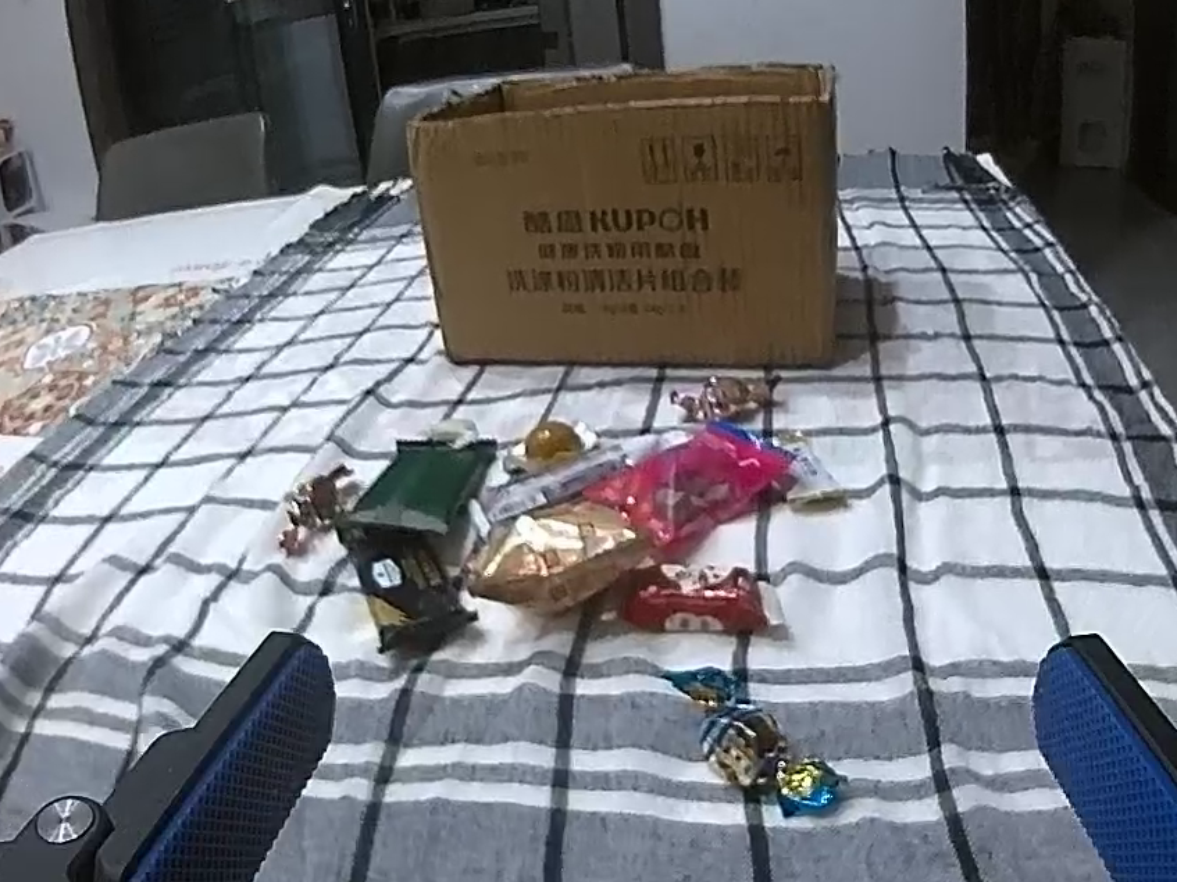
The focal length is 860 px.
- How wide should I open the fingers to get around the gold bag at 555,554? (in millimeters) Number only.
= 37
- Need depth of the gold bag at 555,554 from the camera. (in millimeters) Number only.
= 300
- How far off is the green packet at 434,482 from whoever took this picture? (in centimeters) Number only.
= 38.3
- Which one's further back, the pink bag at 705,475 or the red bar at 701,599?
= pink bag
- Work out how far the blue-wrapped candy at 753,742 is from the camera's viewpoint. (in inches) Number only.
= 9.5
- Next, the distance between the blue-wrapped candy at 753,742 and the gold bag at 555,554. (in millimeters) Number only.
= 100
